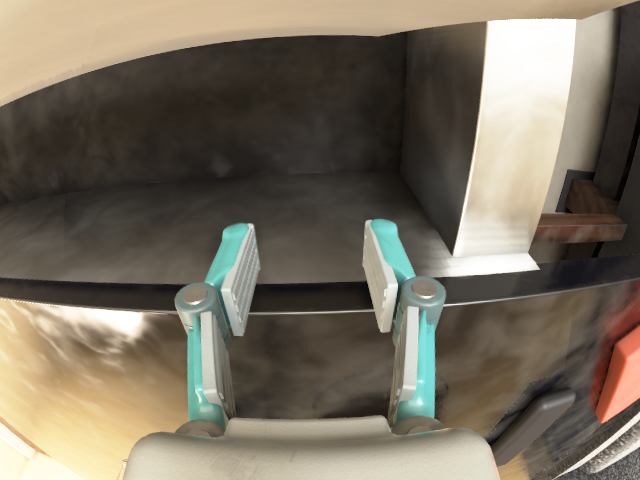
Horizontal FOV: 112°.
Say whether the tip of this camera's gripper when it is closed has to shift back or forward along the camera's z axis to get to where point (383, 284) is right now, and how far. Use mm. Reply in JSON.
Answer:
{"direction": "back", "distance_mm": 28}

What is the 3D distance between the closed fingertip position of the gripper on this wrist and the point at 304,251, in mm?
60

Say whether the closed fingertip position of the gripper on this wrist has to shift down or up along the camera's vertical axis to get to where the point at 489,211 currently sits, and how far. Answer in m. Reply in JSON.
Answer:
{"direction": "up", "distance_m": 0.026}

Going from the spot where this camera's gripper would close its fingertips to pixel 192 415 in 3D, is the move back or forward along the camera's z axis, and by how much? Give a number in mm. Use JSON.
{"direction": "back", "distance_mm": 64}

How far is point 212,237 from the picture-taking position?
0.211m

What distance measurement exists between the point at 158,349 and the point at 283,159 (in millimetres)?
198

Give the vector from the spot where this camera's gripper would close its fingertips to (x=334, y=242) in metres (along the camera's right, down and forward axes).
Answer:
(0.013, -0.008, 0.068)

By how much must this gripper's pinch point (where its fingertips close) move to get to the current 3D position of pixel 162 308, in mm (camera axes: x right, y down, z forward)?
(-78, 27, 18)

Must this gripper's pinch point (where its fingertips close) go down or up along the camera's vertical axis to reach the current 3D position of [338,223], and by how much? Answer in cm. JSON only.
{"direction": "up", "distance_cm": 2.0}

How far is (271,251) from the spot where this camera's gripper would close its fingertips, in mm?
66

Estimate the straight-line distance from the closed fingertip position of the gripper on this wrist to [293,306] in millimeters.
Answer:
32

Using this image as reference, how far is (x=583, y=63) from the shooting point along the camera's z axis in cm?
44.0

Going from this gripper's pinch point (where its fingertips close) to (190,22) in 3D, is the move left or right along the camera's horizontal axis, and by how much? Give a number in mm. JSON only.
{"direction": "left", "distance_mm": 33}

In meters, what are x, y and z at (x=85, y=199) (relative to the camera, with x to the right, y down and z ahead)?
(-0.247, -0.043, 0.281)

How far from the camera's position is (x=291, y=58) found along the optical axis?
246 millimetres

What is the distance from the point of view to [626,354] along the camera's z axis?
7.11 inches

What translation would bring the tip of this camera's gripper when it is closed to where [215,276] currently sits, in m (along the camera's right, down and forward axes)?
(-0.032, 0.004, -0.027)

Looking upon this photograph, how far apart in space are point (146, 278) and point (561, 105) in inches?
10.17

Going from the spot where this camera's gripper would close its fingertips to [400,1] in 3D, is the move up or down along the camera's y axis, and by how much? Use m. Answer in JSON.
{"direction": "up", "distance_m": 0.063}

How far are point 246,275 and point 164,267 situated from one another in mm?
90
